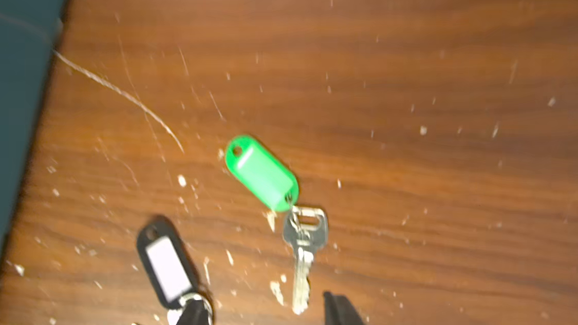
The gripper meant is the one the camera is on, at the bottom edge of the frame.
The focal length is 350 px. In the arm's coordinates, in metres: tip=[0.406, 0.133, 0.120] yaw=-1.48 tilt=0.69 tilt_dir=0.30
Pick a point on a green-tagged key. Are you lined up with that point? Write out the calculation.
Green-tagged key: pixel (261, 173)
Where the gripper would land, going straight down: (280, 257)
Offset right in the image: about -0.010 m
Offset up in the image: about 0.044 m
Image right, in the arm's axes = (cos(yaw), sin(yaw)) = (cos(-1.48), sin(-1.48)) = (0.091, -0.996)
Image up, in the arm's axes = (-sin(yaw), cos(yaw)) = (0.996, 0.091)
Move = offset right * image right + offset up * image up = -0.010 * (0.091, -0.996) + 0.044 * (0.996, 0.091) = (0.043, 0.014) m
Target = tip + move = (0.406, 0.133) + (0.043, 0.014) = (0.449, 0.147) m
Length of the move = sqrt(0.043^2 + 0.014^2) = 0.045 m
Lined up (within 0.02 m)? 0.045 >= 0.02, so no
